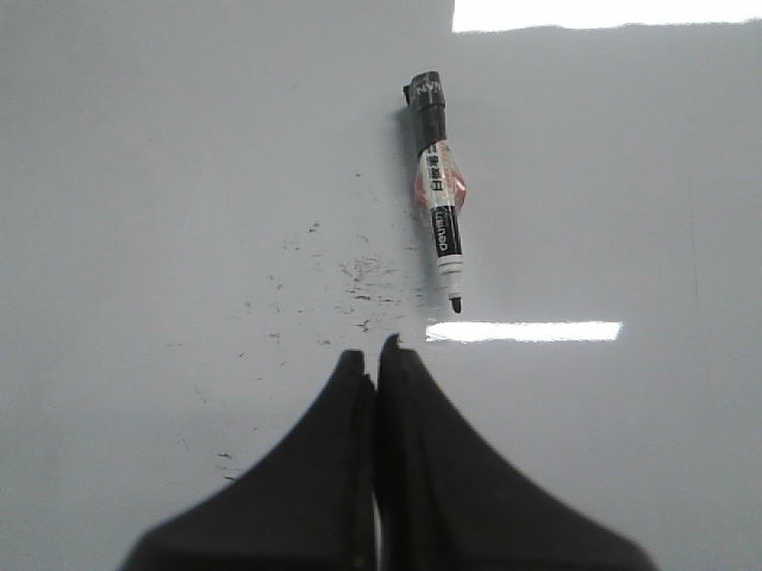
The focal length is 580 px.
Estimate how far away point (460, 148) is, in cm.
35.3
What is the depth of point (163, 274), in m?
0.340
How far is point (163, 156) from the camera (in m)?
0.353
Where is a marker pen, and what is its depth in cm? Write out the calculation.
Pixel: (439, 202)
Edge pixels: (414, 195), (465, 190)
Apparent span = √((465 - 414)² + (195 - 190)²) = 51 px
Actual span ≈ 2.9 cm
Distance from the camera = focal length × actual span / apparent span = 580 × 2.9 / 51 = 33.0 cm
